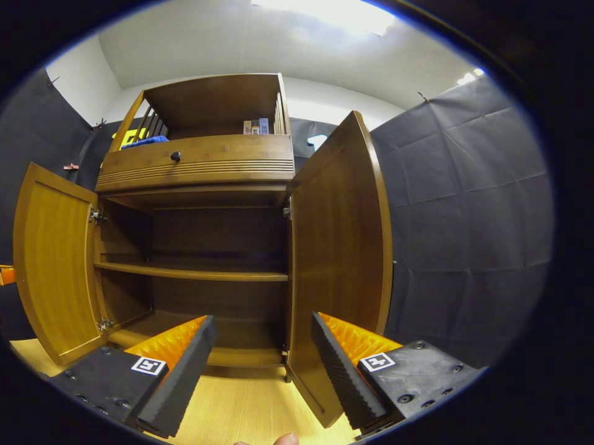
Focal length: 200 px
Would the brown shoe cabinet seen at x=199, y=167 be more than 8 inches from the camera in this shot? yes
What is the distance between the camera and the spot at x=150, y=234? ~24.4 inches
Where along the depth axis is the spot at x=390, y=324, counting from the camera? ~35.1 inches
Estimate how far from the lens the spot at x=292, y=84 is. ~64.8 inches
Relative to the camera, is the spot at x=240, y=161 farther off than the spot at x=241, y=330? no
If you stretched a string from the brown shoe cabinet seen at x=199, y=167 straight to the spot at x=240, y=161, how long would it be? ~3.8 inches
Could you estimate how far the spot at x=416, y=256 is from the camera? ~33.9 inches
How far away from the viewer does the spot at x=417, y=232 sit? ~34.6 inches
